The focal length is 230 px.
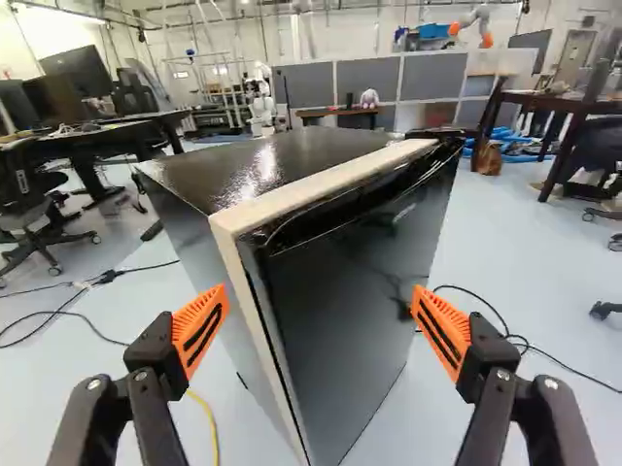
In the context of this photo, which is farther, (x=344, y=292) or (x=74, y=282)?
(x=74, y=282)

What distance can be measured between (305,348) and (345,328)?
0.083 m

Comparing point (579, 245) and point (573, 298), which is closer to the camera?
point (573, 298)

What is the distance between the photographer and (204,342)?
144 mm

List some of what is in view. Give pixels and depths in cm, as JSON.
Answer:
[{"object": "door", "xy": [341, 320], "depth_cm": 32.9}]

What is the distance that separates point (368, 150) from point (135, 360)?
397 mm

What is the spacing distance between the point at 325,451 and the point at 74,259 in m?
2.090

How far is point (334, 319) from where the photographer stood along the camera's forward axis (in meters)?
0.314

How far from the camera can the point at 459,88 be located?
3126mm

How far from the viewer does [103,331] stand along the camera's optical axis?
1.070 meters

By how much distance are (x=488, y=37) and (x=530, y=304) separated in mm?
3718

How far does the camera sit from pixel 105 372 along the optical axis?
2.953 feet

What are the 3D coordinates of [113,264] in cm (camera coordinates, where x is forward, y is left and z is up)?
(152.5, 137.5, -15.0)

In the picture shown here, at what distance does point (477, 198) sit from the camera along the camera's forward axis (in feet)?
6.805

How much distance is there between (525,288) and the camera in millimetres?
1169

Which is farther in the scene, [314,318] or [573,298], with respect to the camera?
[573,298]

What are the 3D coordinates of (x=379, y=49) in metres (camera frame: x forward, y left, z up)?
(6.012, -1.555, 5.067)

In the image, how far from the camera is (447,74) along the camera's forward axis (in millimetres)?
3044
